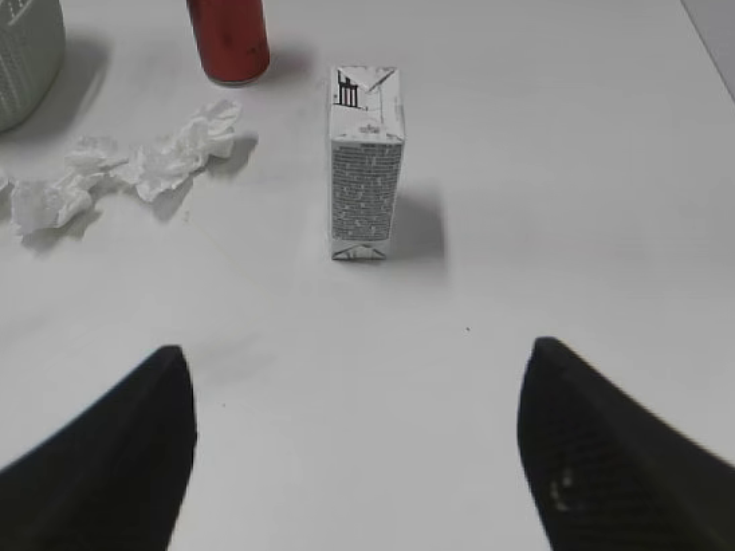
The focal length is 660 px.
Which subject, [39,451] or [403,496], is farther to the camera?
[403,496]

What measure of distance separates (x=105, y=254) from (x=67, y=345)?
6.8 cm

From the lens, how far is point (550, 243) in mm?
432

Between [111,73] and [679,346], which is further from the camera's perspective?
[111,73]

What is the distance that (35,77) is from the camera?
484 mm

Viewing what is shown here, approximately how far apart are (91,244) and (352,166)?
0.640ft

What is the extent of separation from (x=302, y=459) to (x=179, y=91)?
321 millimetres

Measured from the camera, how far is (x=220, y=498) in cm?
33.6

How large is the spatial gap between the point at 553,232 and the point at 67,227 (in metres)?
0.324

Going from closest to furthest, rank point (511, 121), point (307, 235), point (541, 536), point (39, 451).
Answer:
point (39, 451)
point (541, 536)
point (307, 235)
point (511, 121)

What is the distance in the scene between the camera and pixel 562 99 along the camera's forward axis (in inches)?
20.29

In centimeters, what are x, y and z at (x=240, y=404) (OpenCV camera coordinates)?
(-7.0, 7.1, 36.6)

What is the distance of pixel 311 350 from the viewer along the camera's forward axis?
38.6cm

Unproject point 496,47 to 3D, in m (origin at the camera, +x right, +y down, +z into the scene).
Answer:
(0.109, -0.193, 0.555)

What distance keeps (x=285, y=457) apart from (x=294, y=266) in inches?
4.95

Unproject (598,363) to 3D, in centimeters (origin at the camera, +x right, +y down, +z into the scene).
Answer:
(13.3, 5.1, 38.0)

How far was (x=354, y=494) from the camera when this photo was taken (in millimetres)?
337

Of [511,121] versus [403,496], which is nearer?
[403,496]

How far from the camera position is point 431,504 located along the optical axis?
33.4cm

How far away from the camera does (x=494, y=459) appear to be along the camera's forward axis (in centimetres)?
34.8

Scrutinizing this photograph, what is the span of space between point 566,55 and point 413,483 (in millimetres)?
384

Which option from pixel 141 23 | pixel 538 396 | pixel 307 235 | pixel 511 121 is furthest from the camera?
pixel 141 23

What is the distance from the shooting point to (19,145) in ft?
1.602
